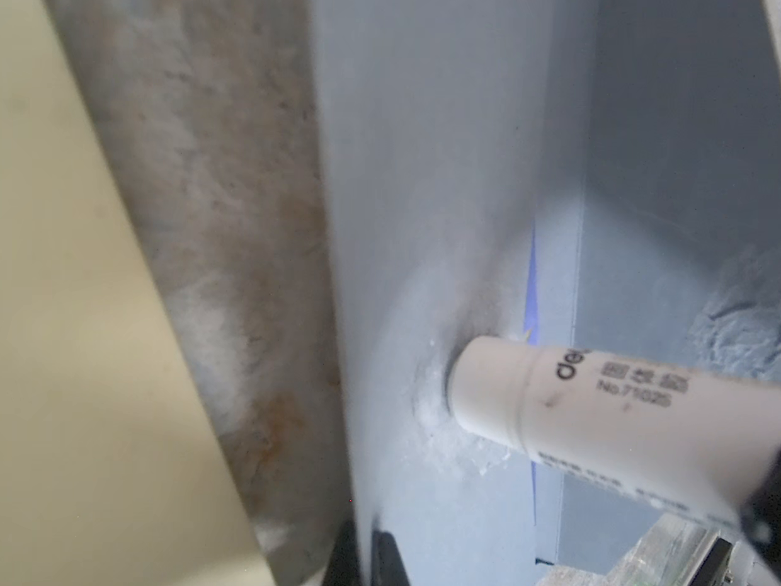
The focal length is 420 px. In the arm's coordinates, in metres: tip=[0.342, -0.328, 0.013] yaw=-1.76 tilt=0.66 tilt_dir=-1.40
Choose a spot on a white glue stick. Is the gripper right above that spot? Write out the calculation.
White glue stick: at (674, 436)
Spot straight below the gripper: (346, 540)
Error right in the picture: about 0.033 m
Error up in the picture: about 0.035 m
Picture right, in the arm's axes = (cos(yaw), sin(yaw)) = (cos(-1.76), sin(-1.76)) = (-0.188, -0.982)
Picture up, in the arm's axes = (-sin(yaw), cos(yaw)) = (0.982, -0.188)
Move = error right * picture right + error up * picture up = 0.033 * (-0.188, -0.982) + 0.035 * (0.982, -0.188) = (0.028, -0.039) m
Goal = tip + move = (0.342, -0.328) + (0.028, -0.039) = (0.370, -0.367) m
Length of the move = sqrt(0.028^2 + (-0.039)^2) = 0.048 m
Lined up (within 0.02 m)? 0.048 >= 0.02, so no
